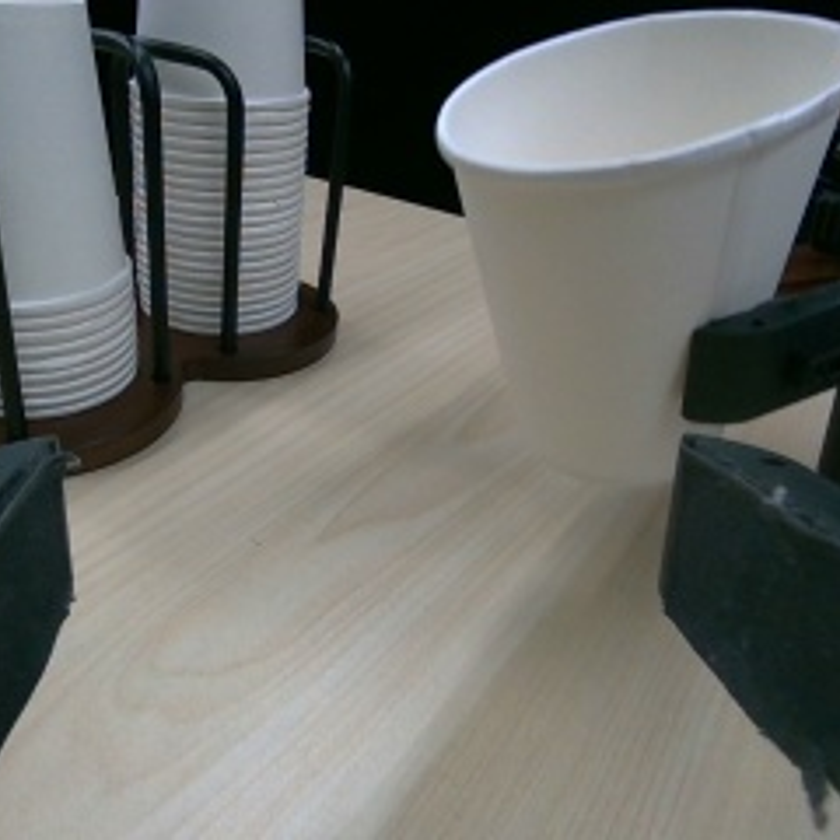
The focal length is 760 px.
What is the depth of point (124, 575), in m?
0.225
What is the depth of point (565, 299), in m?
0.156
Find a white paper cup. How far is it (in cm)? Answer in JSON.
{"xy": [635, 134], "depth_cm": 18.1}
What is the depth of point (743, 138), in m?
0.128
